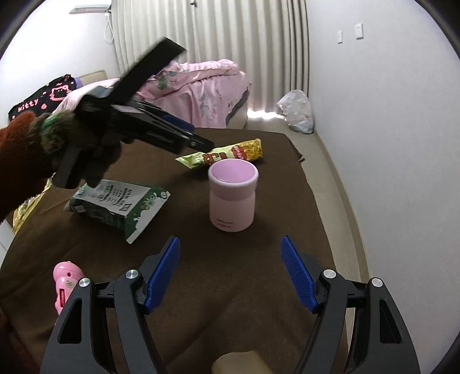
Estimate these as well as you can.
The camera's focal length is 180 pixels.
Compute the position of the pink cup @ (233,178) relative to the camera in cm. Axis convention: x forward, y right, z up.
(16.5, 0.3, 1.4)
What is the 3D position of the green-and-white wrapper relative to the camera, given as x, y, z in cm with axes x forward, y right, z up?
(17.7, -11.8, -1.5)
